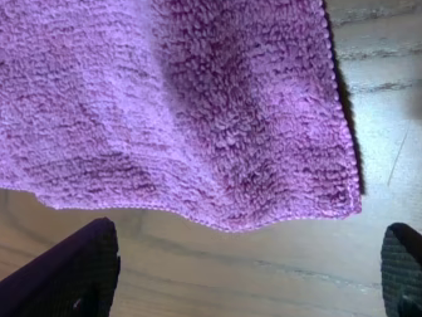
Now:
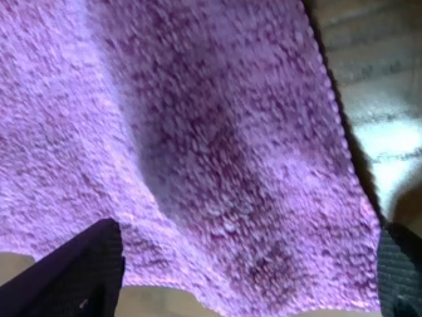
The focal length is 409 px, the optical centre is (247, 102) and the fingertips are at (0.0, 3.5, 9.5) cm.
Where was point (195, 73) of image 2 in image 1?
[220, 4]
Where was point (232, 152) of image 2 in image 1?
[240, 77]
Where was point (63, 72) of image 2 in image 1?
[71, 5]
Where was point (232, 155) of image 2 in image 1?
[239, 79]
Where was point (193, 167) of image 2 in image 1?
[209, 85]
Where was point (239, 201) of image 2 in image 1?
[240, 120]
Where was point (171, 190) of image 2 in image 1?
[188, 104]
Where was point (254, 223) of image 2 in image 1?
[250, 140]
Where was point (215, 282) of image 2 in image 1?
[209, 193]
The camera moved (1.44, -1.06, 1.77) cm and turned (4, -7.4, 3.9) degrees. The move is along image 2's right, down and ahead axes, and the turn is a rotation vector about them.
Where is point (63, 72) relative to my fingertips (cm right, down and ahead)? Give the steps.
Match in image 1: (71, 5)
Lens distortion: small
Corrected for the turn = (71, 5) rotated by (-4, 7.4, -3.9) degrees = (128, 48)
Shift in x = 128 - 63 = 65 px
Pixels from centre = 128 - 247 = -119 px
Depth = (focal length × move right - pixels from centre × move ahead) / shift = (409 × 1.44 - (-119) × 1.77) / 65 = (588.96 - (-210.63)) / 65 = 799.59 / 65 = 12.3 cm
Right of the camera = (x - centre x) × depth / focal length = (63 - 247) × 12.3 / 409 = -5.5 cm
Down from the camera = (y - centre y) × depth / focal length = (72 - 102) × 12.3 / 409 = -0.9 cm
From the fingertips = (right, down, depth) - fingertips = (-5.5, -0.9, 12.3) - (0.0, 3.5, 9.5) = (-5.5, -4.4, 2.8) cm
Between the fingers? no
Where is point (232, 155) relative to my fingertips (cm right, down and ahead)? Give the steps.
Match in image 1: (239, 79)
Lens distortion: small
Corrected for the turn = (239, 79) rotated by (-4, 7.4, -3.9) degrees = (291, 106)
Shift in x = 291 - 232 = 59 px
Pixels from centre = 291 - 247 = 44 px
Depth = (focal length × move right - pixels from centre × move ahead) / shift = (409 × 1.44 - 44 × 1.77) / 59 = (588.96 - 77.88) / 59 = 511.08 / 59 = 8.7 cm
Right of the camera = (x - centre x) × depth / focal length = (232 - 247) × 8.7 / 409 = -0.3 cm
Down from the camera = (y - centre y) × depth / focal length = (155 - 102) × 8.7 / 409 = 1.1 cm
From the fingertips = (right, down, depth) - fingertips = (-0.3, 1.1, 8.7) - (0.0, 3.5, 9.5) = (-0.3, -2.4, -0.8) cm
Between the fingers? no
